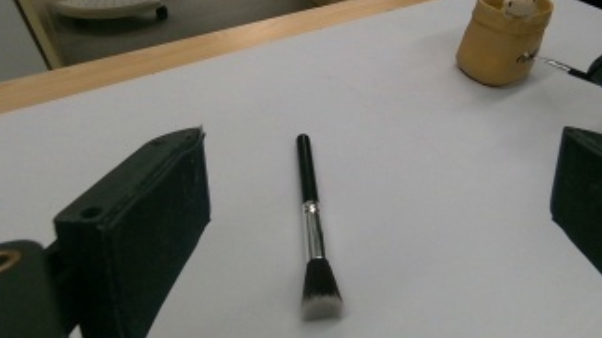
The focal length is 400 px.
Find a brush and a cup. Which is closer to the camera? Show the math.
Brush: at (322, 303), depth ~ 22.2 cm
Cup: at (500, 41), depth ~ 38.8 cm
Comparison: 22.2 < 38.8
Answer: brush
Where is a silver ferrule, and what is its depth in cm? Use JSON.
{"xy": [314, 240], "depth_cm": 25.6}
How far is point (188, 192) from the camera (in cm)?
9.0
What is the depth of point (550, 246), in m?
0.269
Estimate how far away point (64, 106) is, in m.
0.364
